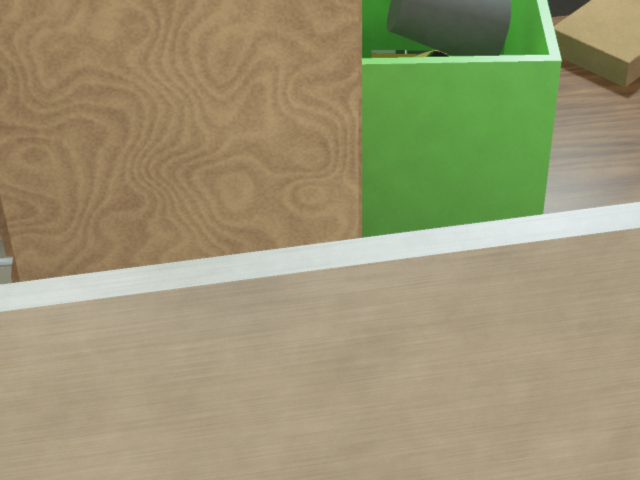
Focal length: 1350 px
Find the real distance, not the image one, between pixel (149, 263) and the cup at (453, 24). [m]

0.48 m.

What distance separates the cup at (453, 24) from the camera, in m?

1.35 m.

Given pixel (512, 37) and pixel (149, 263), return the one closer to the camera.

Pixel (149, 263).

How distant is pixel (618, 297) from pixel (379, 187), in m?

0.62 m.

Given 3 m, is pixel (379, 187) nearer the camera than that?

Yep.

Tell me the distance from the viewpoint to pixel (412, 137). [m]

1.32 m.

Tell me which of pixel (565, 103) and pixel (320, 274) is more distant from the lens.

Pixel (565, 103).

